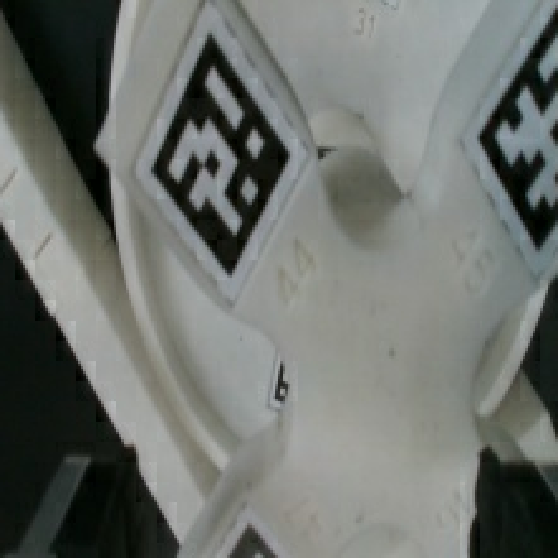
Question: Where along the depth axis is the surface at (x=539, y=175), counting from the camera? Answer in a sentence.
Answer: In this image, the depth of the surface at (x=539, y=175) is roughly 3 inches.

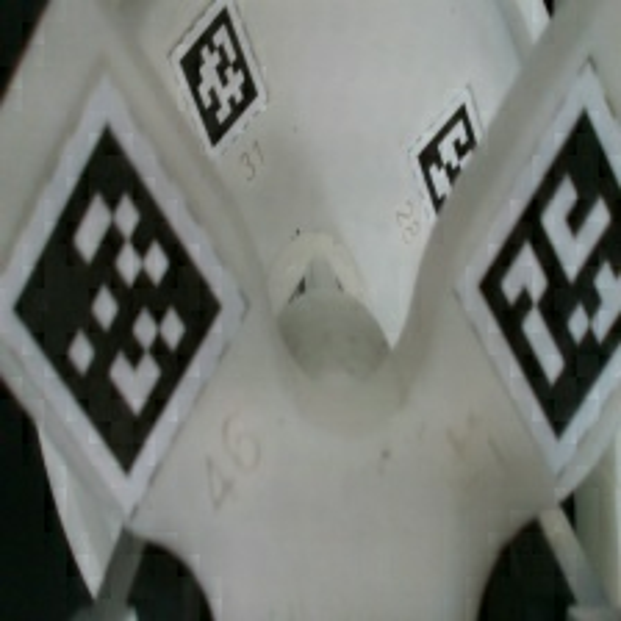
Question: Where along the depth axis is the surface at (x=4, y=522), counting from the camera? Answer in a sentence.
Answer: In this image, the depth of the surface at (x=4, y=522) is roughly 7 inches.

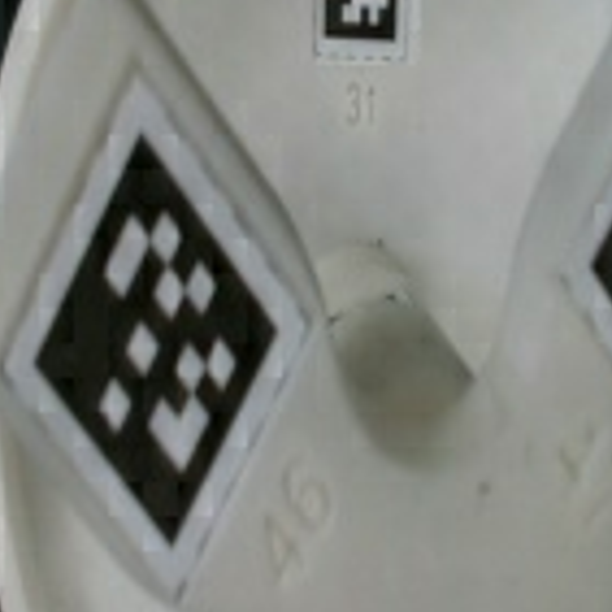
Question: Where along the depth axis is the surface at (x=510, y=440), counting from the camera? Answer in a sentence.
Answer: In this image, the depth of the surface at (x=510, y=440) is roughly 3 inches.

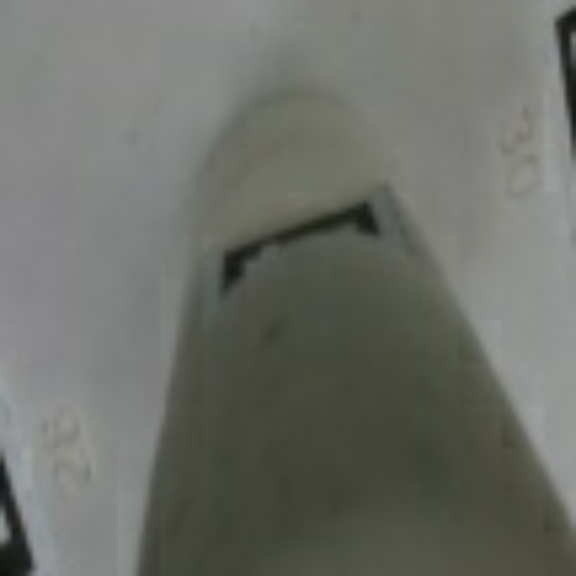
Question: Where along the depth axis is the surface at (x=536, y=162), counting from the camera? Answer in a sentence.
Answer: In this image, the depth of the surface at (x=536, y=162) is roughly 6 inches.

